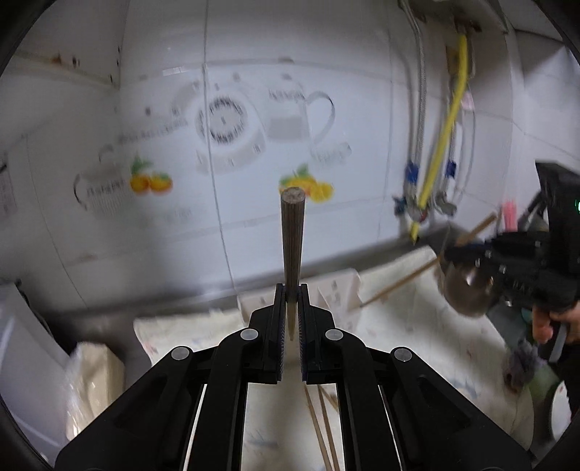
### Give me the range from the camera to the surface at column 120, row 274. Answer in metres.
It's about 0.301 m away.

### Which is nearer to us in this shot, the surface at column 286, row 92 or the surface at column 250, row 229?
Pretty sure it's the surface at column 286, row 92.

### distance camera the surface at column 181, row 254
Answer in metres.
Somewhere near 0.335 m.

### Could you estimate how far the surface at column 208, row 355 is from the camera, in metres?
Close to 0.070 m.

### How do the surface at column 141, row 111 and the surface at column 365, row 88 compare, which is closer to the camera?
The surface at column 141, row 111 is closer to the camera.

